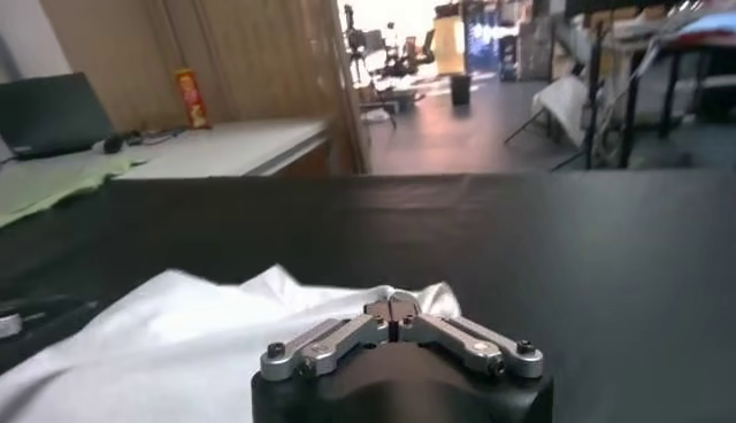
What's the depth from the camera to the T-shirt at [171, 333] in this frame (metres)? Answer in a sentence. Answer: Along the camera's viewing axis, the T-shirt at [171, 333] is 0.303 metres out.
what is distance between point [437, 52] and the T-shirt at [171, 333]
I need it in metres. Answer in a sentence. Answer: Point [437, 52] and the T-shirt at [171, 333] are 6.133 metres apart.
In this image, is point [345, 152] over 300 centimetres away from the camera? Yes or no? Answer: No.
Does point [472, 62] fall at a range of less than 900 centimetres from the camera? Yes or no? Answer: Yes.
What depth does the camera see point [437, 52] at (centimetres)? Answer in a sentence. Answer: The estimated depth of point [437, 52] from the camera is 574.9 centimetres.
